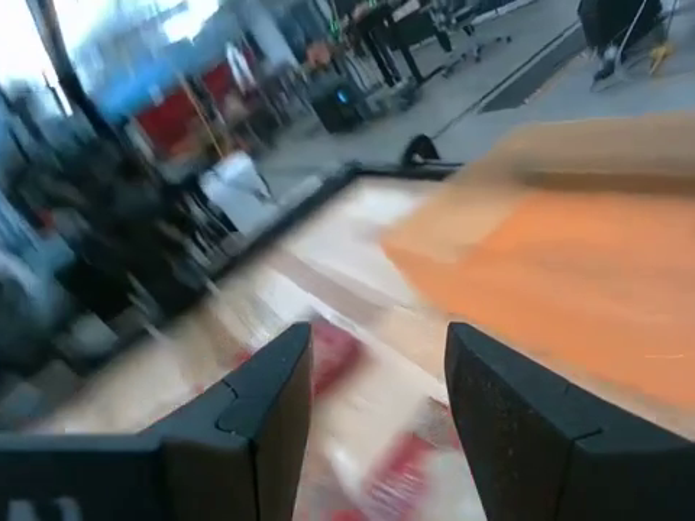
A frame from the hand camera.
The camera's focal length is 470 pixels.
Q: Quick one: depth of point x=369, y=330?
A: 40.5 centimetres
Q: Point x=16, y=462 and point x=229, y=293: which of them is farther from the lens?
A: point x=229, y=293
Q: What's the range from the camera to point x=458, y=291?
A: 33.9 centimetres
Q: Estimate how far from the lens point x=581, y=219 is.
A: 39.5 centimetres
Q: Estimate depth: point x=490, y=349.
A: 8.9 centimetres
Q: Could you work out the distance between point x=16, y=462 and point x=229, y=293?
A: 64.6 centimetres
